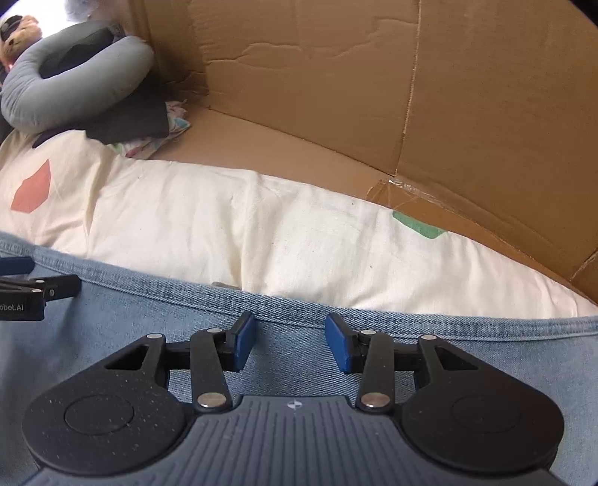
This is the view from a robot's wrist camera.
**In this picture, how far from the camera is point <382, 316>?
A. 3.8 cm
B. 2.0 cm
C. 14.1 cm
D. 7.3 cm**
C

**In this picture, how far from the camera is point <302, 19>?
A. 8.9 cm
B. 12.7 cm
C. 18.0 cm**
C

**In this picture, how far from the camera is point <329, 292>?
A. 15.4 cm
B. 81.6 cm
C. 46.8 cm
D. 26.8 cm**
A

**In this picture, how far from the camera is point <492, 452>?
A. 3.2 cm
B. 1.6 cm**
A

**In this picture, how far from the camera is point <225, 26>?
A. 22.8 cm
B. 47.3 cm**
A

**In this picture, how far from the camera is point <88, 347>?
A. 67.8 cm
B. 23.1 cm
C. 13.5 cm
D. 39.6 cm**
C

